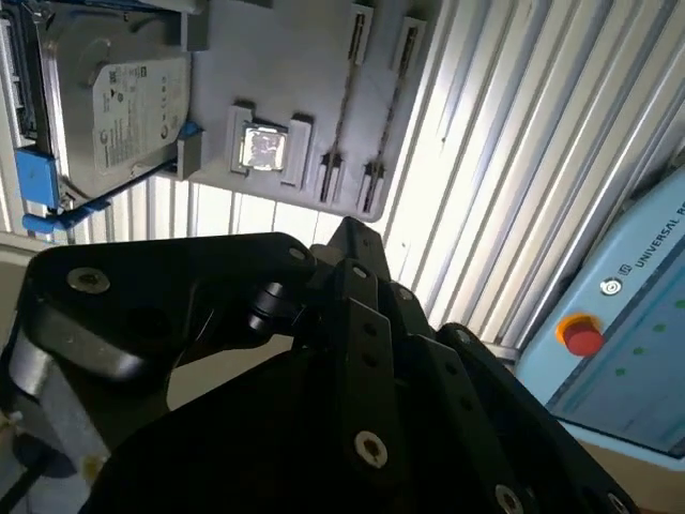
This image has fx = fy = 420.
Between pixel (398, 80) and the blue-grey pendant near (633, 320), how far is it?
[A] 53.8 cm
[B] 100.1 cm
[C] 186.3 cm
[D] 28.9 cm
D
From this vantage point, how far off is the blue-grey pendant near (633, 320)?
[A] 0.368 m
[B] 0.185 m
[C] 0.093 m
A
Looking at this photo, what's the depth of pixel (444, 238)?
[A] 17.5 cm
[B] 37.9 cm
B
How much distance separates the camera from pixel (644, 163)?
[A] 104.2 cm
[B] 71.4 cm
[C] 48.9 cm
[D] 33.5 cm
D
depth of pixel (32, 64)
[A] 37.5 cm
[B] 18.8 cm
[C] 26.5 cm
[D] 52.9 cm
B
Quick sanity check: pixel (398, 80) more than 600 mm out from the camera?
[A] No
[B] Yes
A
